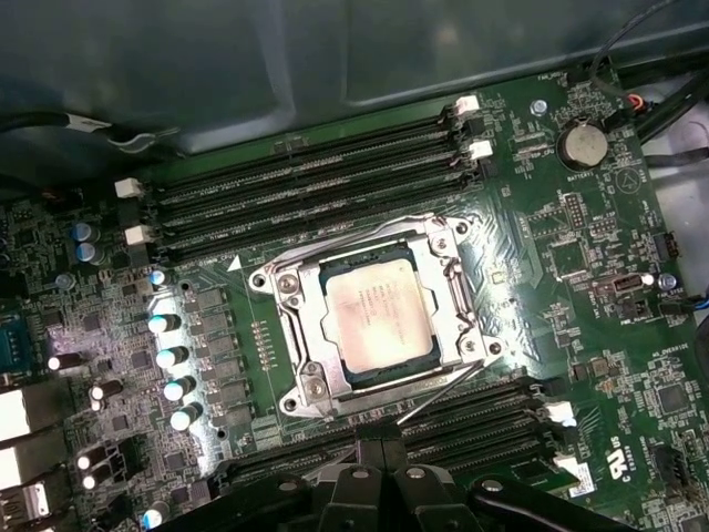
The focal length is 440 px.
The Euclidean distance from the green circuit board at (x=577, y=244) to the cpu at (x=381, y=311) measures 9.8 cm.
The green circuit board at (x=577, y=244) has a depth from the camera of 20.3 cm.
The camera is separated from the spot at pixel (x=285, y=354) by 19.3 cm.
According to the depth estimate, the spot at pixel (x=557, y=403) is 18.0 cm from the camera.
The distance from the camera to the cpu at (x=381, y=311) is 18.8 cm.
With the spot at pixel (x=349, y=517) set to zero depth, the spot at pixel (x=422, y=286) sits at 10.4 cm.
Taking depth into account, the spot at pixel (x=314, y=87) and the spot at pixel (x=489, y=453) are 16.9 cm apart.
